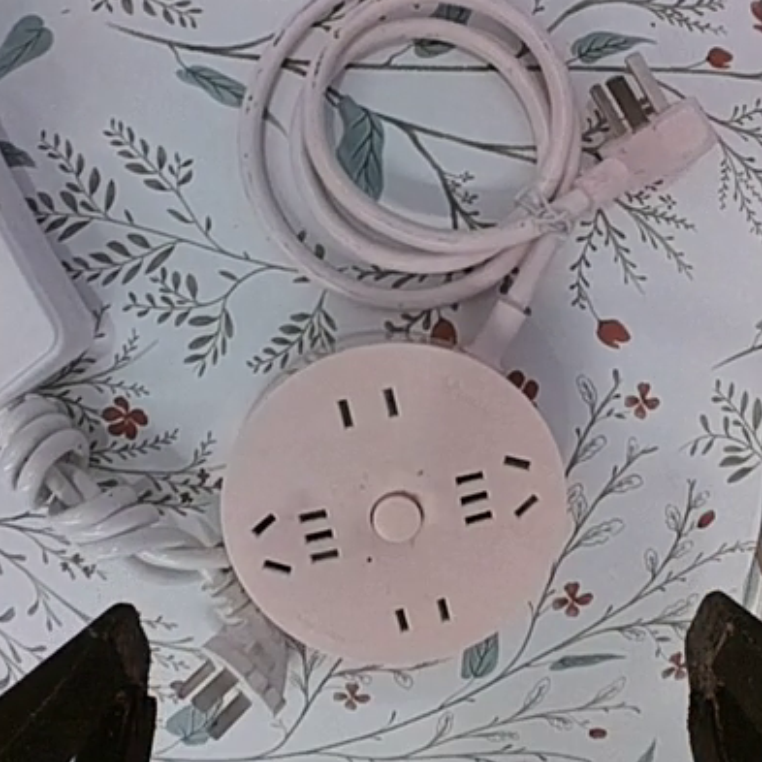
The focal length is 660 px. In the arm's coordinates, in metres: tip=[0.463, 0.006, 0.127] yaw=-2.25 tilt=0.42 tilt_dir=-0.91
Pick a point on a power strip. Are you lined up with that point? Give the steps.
Power strip: at (16, 324)
Going straight down, the gripper lands at: (383, 485)
Error right in the picture ≈ -0.105 m
Error up in the picture ≈ 0.047 m
Picture right, in the arm's axes = (cos(yaw), sin(yaw)) = (cos(-2.25), sin(-2.25)) = (-0.628, -0.778)
Picture up, in the arm's axes = (-sin(yaw), cos(yaw)) = (0.778, -0.628)
Move = error right · picture right + error up · picture up = -0.105 · (-0.628, -0.778) + 0.047 · (0.778, -0.628) = (0.103, 0.052) m
Target = tip + move = (0.463, 0.006) + (0.103, 0.052) = (0.566, 0.058) m
Distance to move = √(0.103² + 0.052²) = 0.115 m
Lined up (within 0.02 m)? 0.115 ≥ 0.02, so no
